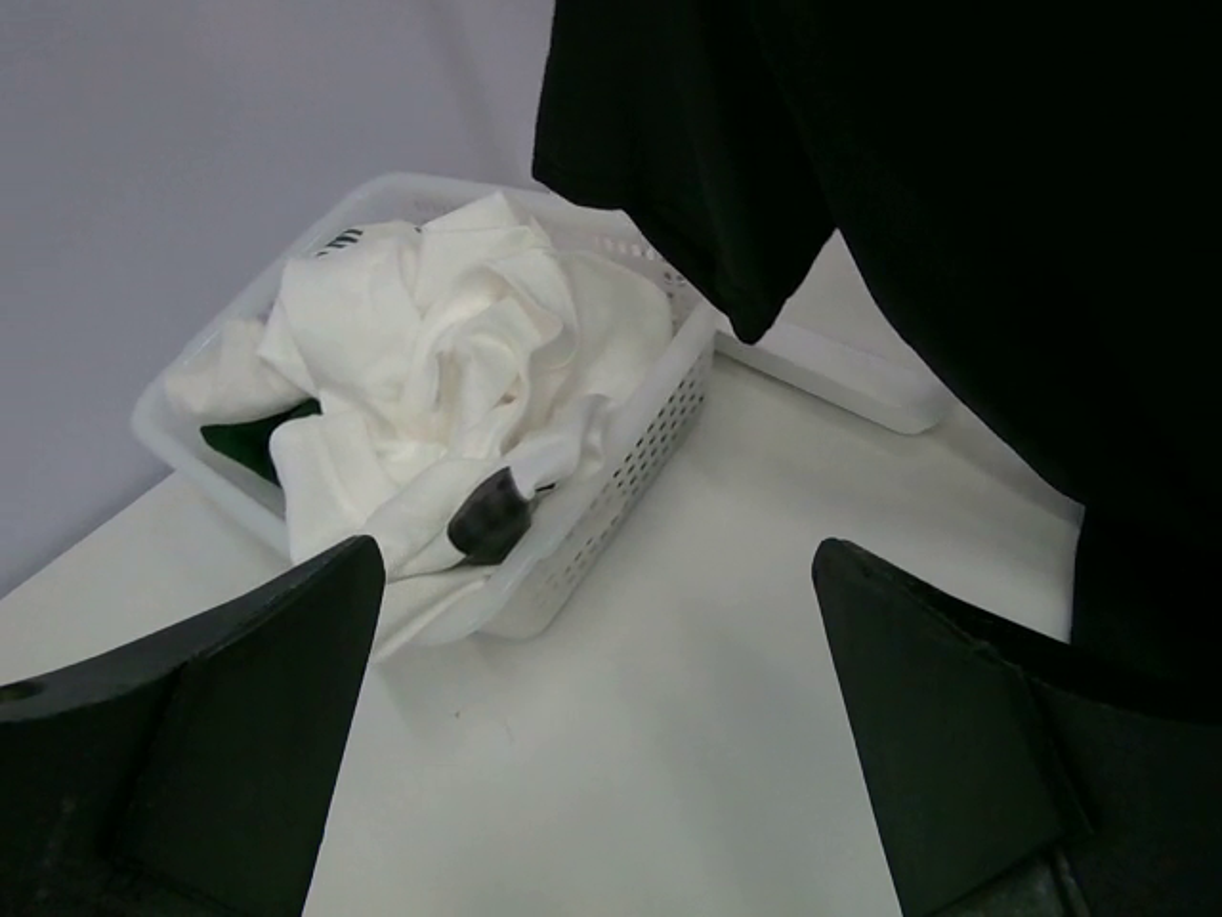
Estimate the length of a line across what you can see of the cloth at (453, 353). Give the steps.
Real size ~ 18.4 cm
Edges: (287, 520), (557, 250)
Apparent size = sqrt((557 - 287)**2 + (520 - 250)**2) = 382 px
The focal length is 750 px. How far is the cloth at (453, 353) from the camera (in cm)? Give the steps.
Distance = focal length * real size / apparent size = 750 * 18.4 / 382 = 36.1 cm
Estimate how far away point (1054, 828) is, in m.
0.072
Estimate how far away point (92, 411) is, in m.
0.557
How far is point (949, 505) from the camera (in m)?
0.379
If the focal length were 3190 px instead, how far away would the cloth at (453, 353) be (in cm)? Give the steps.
Distance = focal length * real size / apparent size = 3190 * 18.4 / 382 = 153.7 cm
